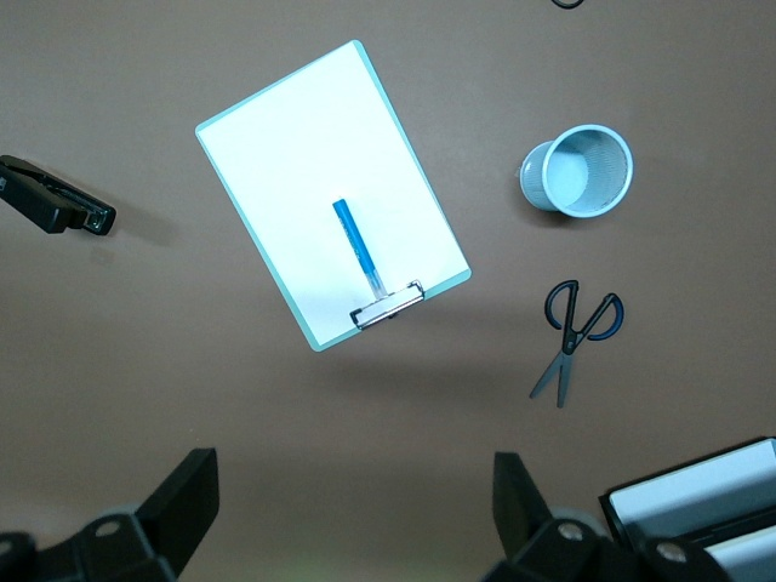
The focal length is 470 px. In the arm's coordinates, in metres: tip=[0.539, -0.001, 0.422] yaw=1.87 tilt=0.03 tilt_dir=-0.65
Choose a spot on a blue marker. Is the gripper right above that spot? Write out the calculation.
Blue marker: at (341, 206)
Where the gripper would land: (388, 295)
Error right in the picture: about -0.055 m
Error up in the picture: about 0.107 m
Picture right, in the arm's axes = (cos(yaw), sin(yaw)) = (cos(1.87), sin(1.87)) = (-0.295, 0.956)
Picture up, in the arm's axes = (-sin(yaw), cos(yaw)) = (-0.956, -0.295)
Move = error right * picture right + error up * picture up = -0.055 * (-0.295, 0.956) + 0.107 * (-0.956, -0.295) = (-0.086, -0.084) m
Goal = tip + move = (0.539, -0.001) + (-0.086, -0.084) = (0.453, -0.085) m
Length of the move = sqrt((-0.086)^2 + (-0.084)^2) = 0.120 m
Lined up (within 0.02 m)? 0.120 >= 0.02, so no
